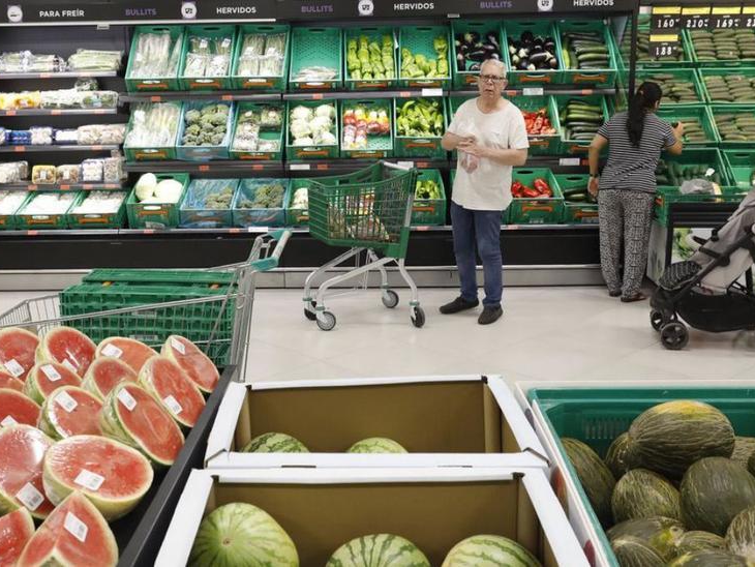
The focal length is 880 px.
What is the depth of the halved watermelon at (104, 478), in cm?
158.4
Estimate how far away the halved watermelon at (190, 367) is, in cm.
220.7
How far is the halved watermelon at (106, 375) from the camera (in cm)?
207.0
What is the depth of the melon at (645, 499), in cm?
169.8
